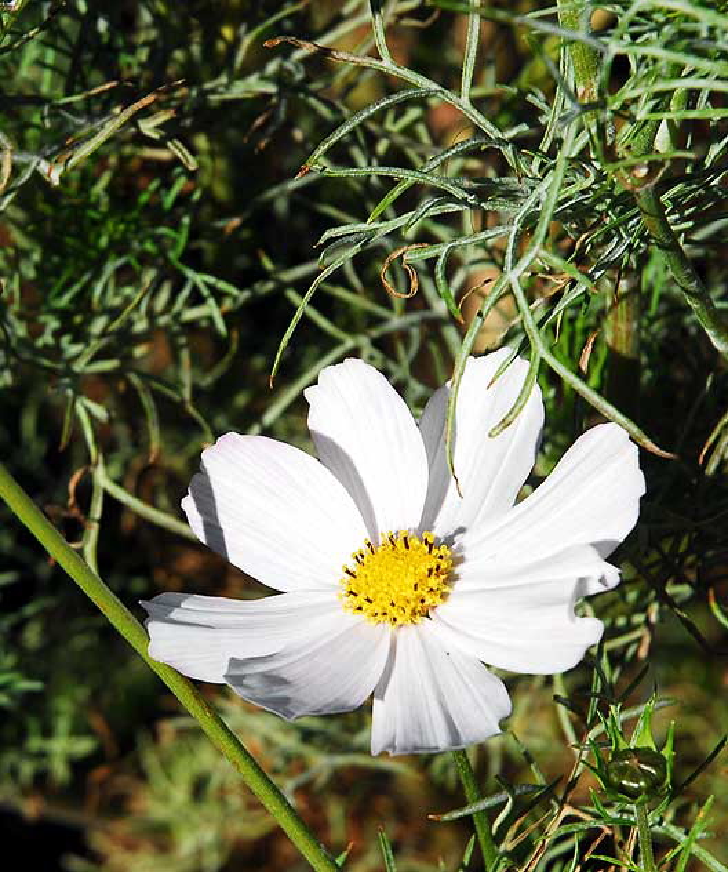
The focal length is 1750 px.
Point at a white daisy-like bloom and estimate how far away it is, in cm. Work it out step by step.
Pixel: (401, 556)
Edges: (149, 627), (641, 490)
Apparent span = sqrt((641 - 149)^2 + (627 - 490)^2) = 511 px
Actual span: about 7.3 cm
Depth = focal length * actual span / apparent span = 1750 * 7.3 / 511 = 25.0 cm
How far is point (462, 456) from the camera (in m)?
0.252
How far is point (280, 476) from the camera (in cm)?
25.7
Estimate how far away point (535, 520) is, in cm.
24.3
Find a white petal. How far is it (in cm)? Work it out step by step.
Pixel: (226, 628)
Edges: (149, 643), (339, 610)
Apparent span = sqrt((339 - 149)^2 + (643 - 610)^2) = 193 px
Actual span: about 2.7 cm
Depth = focal length * actual span / apparent span = 1750 * 2.7 / 193 = 24.5 cm
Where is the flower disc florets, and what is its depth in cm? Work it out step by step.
Pixel: (397, 578)
Edges: (342, 599), (451, 558)
Apparent span = sqrt((451 - 342)^2 + (599 - 558)^2) = 116 px
Actual span: about 1.7 cm
Depth = focal length * actual span / apparent span = 1750 * 1.7 / 116 = 25.6 cm
